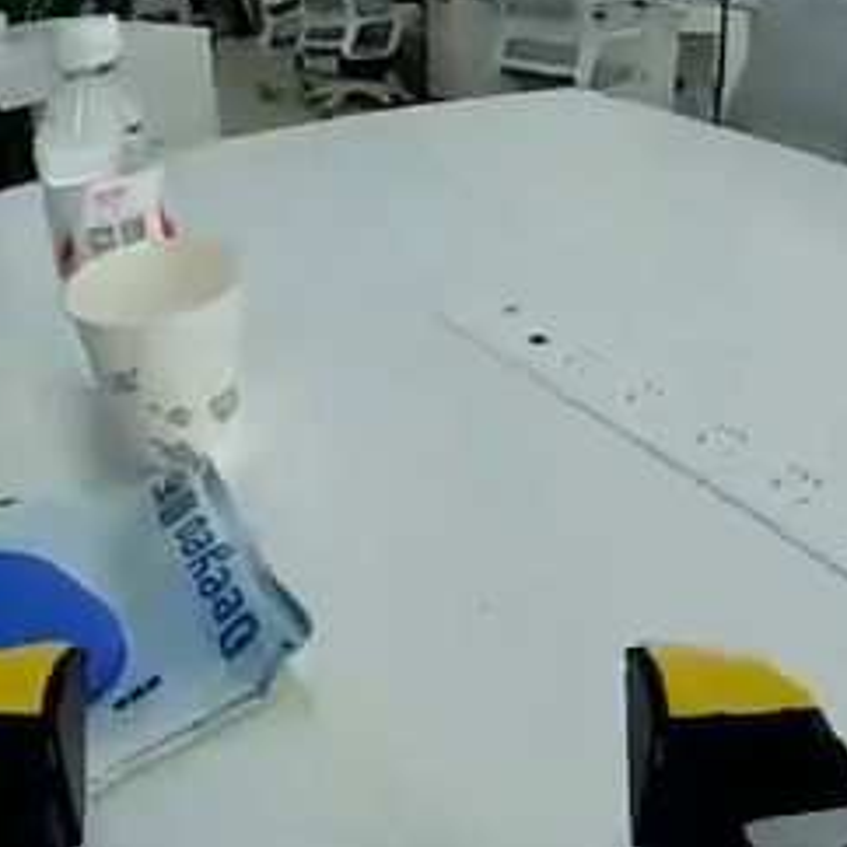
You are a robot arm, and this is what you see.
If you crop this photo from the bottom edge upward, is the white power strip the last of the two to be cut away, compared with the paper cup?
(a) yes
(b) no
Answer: b
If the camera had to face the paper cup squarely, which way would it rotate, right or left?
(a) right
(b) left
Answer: b
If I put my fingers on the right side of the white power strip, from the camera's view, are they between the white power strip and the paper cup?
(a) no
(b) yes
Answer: a
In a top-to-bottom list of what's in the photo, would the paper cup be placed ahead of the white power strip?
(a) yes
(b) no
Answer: a
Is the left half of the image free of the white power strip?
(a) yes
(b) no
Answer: a
